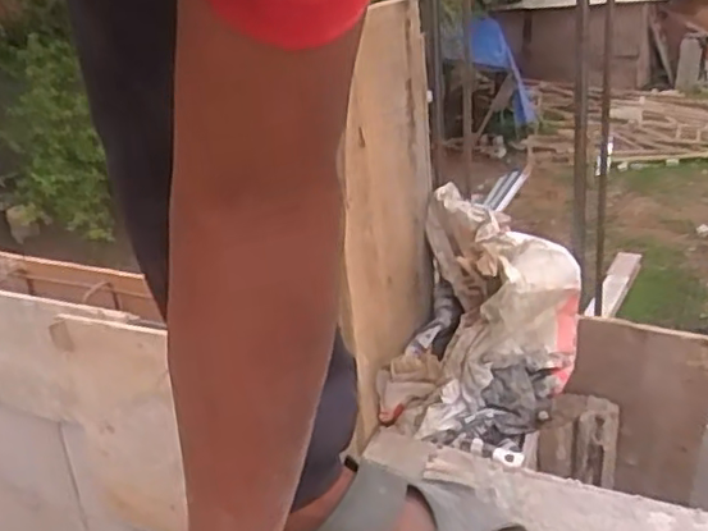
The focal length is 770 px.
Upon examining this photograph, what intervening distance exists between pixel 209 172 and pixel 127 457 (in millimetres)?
979

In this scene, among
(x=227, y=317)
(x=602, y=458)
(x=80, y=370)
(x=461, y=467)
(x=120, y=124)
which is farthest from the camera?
(x=80, y=370)

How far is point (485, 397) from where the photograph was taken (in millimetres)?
706

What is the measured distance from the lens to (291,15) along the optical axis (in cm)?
26.4

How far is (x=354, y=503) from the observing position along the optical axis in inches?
21.23

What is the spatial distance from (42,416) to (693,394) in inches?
38.93

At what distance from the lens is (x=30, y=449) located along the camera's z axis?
4.112 ft

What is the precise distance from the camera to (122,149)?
18.20 inches

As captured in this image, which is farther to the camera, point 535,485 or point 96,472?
point 96,472

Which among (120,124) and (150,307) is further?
(150,307)

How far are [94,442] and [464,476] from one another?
0.73 meters

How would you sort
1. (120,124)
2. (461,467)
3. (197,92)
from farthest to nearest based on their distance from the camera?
(461,467), (120,124), (197,92)

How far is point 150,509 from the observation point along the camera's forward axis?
1209mm

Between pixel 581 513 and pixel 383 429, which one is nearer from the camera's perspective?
pixel 581 513

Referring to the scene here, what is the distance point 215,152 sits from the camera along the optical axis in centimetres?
30.1

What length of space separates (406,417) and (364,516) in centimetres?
17.6

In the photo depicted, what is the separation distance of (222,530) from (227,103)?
7.90 inches

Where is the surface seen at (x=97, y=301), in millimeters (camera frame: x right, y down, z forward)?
(-387, 54, 1197)

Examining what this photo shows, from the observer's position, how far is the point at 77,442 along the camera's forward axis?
4.127 ft

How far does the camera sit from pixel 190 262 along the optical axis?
34.3 cm

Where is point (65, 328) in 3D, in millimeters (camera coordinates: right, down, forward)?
(-396, 86, 1092)

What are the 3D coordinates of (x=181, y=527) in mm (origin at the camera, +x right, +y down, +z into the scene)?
(-262, 399, 1195)

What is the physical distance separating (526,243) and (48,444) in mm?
911
